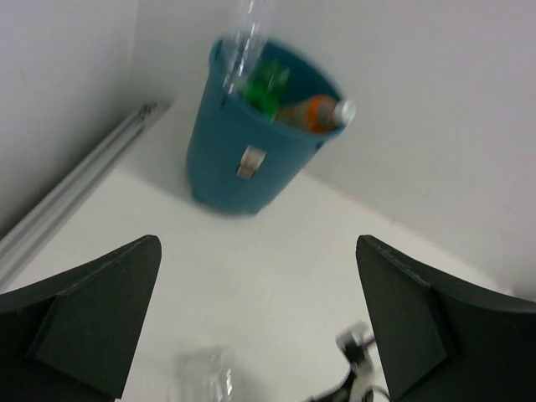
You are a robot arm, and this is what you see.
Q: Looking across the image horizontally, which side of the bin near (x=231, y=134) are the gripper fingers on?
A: Right
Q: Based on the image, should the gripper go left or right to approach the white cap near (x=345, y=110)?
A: Right
